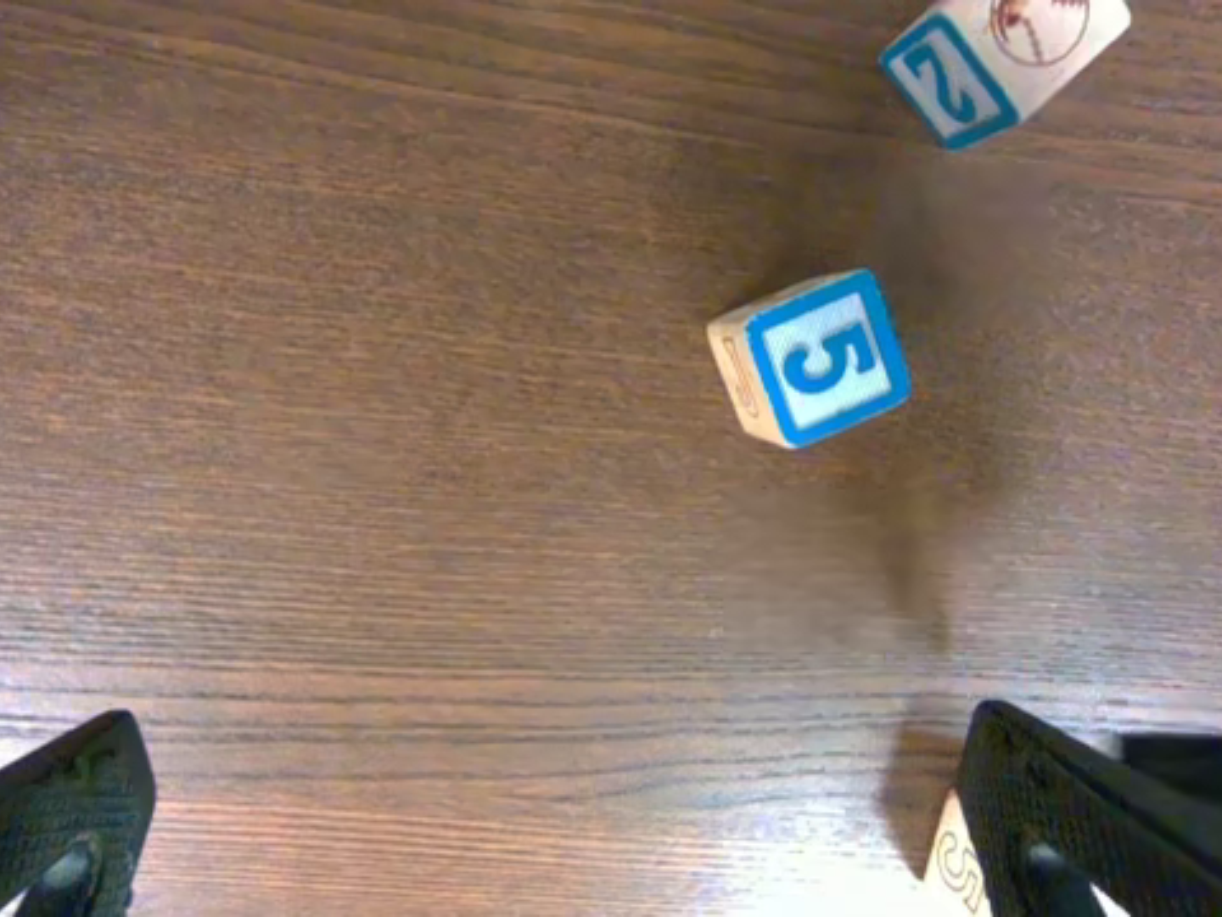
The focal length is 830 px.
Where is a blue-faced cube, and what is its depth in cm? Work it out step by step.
Pixel: (805, 345)
Edge pixels: (783, 290), (839, 430)
Size in the image = √((839 - 783)² + (430 - 290)²) = 151 px
Real size ≈ 3.2 cm
Distance = focal length · real size / size in the image = 830 · 3.2 / 151 = 17.6 cm
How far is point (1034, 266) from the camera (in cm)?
20.8
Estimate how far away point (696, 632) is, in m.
0.213
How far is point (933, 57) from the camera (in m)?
0.182
